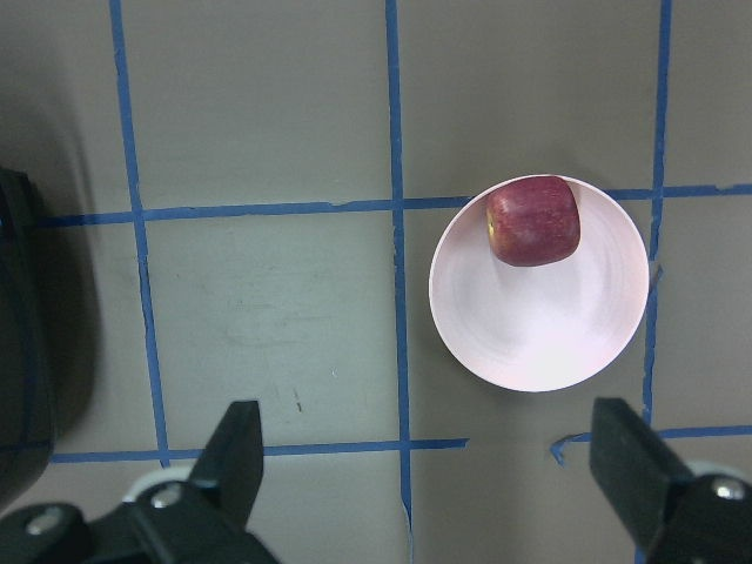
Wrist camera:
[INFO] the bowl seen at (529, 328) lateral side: Right
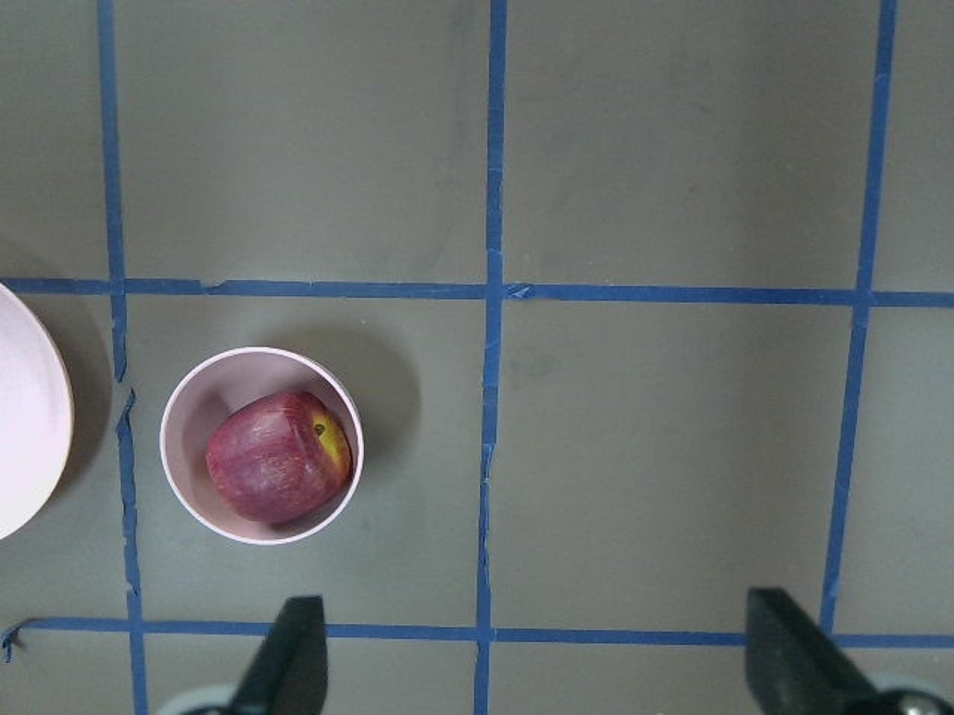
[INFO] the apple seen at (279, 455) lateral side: Left
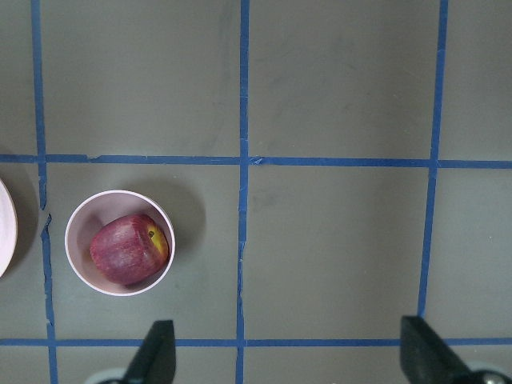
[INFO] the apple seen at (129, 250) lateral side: Left
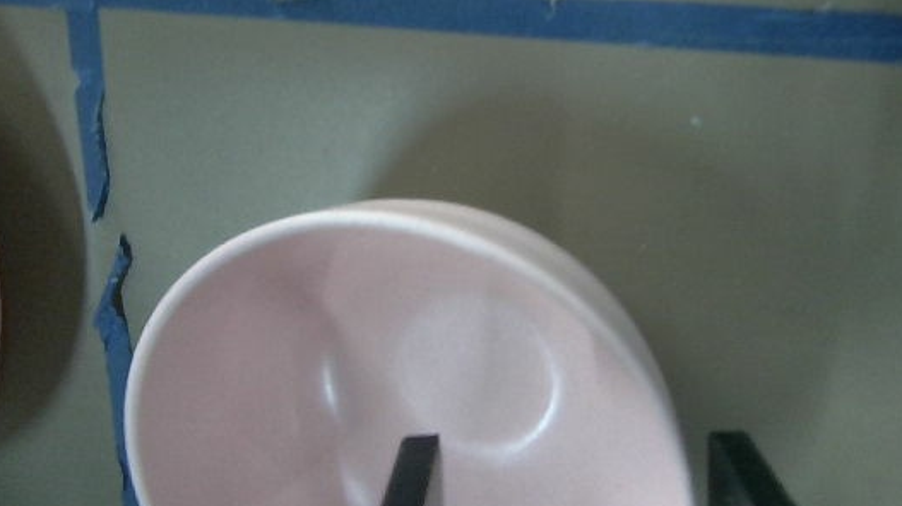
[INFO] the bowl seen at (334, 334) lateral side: Left
